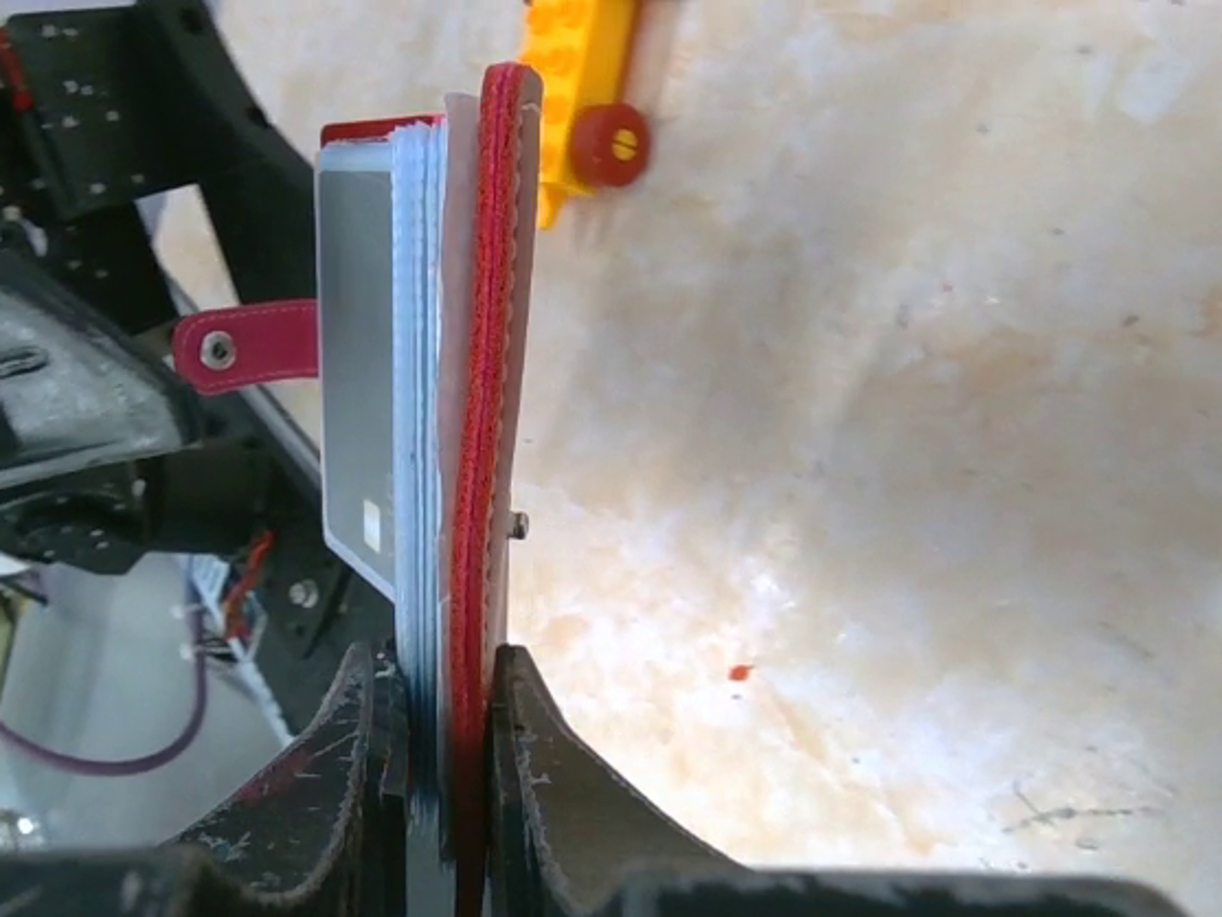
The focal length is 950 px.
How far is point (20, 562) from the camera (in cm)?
43.9
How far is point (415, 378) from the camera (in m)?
0.111
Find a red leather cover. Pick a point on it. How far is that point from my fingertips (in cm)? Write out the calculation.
Where the fingertips would meet: pixel (453, 662), depth ≈ 14.9 cm
Red leather cover: pixel (268, 327), depth ≈ 17.0 cm
Forward = object depth − fingertip depth = 17.0 − 14.9 = 2.1 cm
Right of the fingertips ≈ -3.4 cm
Down from the fingertips ≈ -5.7 cm
Straight-line distance = √(forward² + right² + down²) = √(2.1² + (-3.4)² + (-5.7)²) = 7.0 cm
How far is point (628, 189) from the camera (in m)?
0.333
